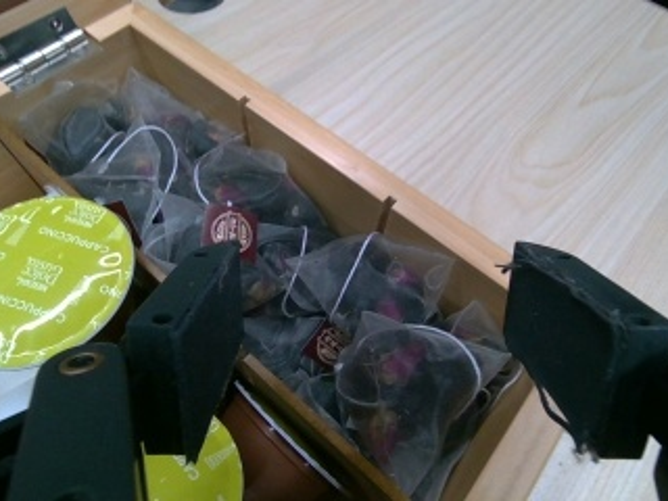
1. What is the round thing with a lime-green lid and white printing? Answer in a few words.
A cappuccino coffee capsule
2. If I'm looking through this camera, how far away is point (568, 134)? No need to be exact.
~28 cm
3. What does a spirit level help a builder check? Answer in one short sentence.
It helps check whether a surface is level or upright.
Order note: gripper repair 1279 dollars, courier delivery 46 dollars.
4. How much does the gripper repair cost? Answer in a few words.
1279 dollars
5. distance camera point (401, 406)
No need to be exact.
~13 cm
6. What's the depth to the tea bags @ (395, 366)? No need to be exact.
~14 cm
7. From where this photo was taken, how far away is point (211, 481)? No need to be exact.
~11 cm
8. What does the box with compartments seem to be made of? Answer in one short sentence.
The box seems to be made of wood.
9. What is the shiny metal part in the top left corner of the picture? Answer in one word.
Hinge
